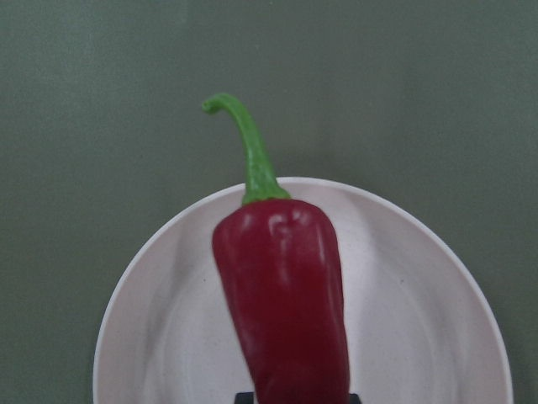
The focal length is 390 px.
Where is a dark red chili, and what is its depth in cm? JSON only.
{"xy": [275, 247], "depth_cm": 13.1}
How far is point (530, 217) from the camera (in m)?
0.206
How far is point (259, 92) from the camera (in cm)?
23.2
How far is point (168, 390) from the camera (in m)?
0.217
